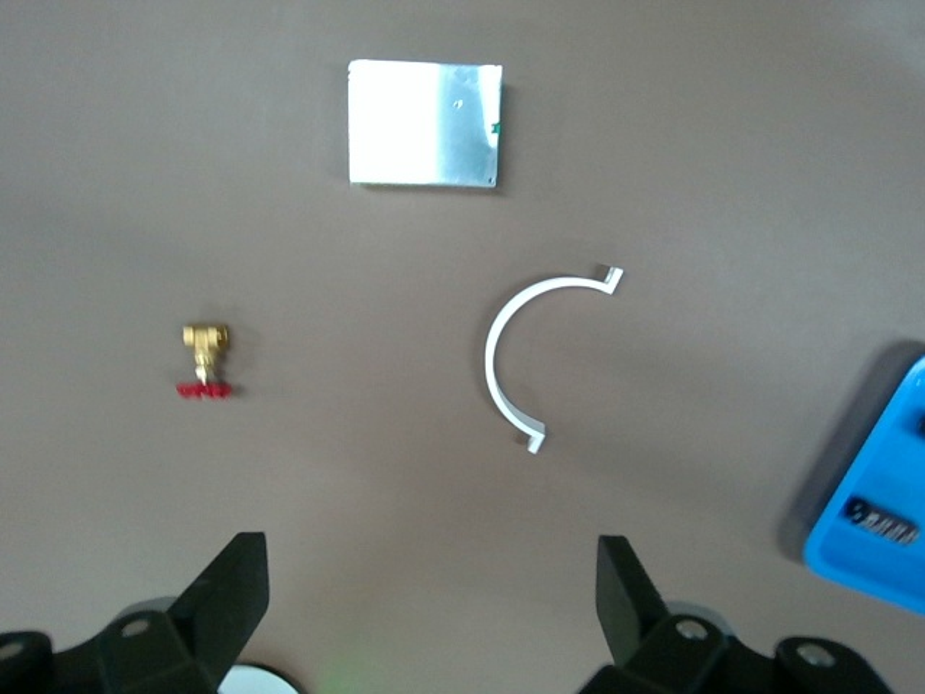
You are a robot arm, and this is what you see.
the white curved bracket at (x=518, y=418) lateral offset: 6.1cm right
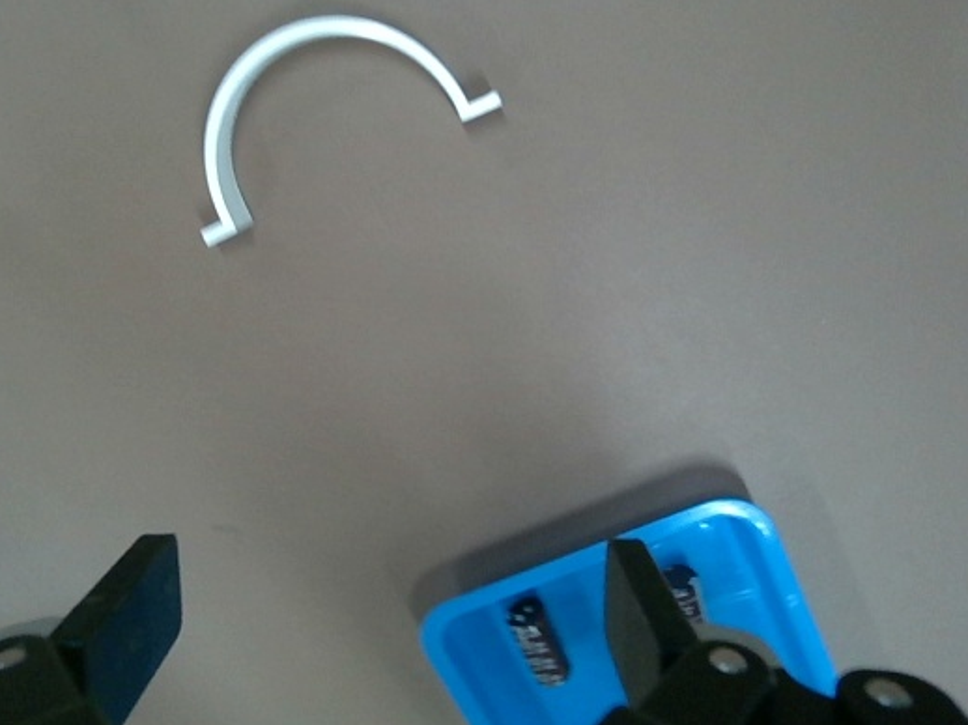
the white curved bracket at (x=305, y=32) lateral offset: 6.5cm left
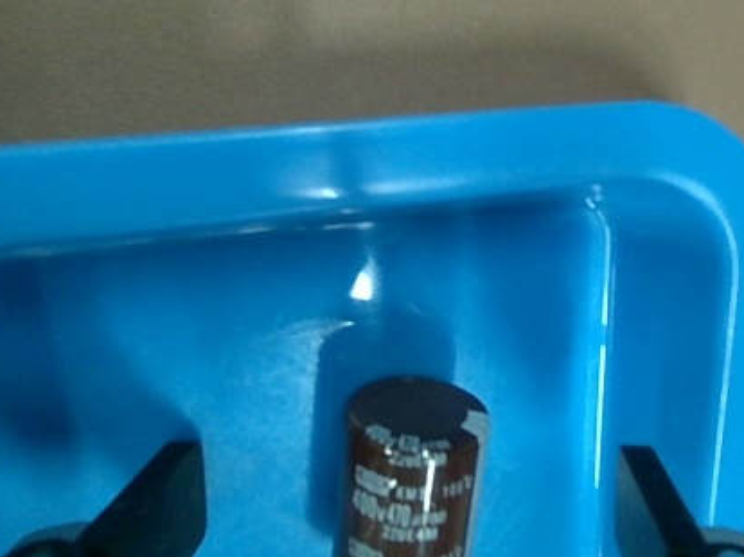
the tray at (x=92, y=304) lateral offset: 5.8cm left
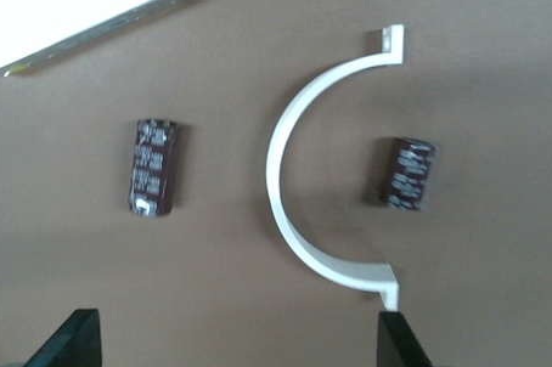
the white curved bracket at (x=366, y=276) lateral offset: 8.1cm right
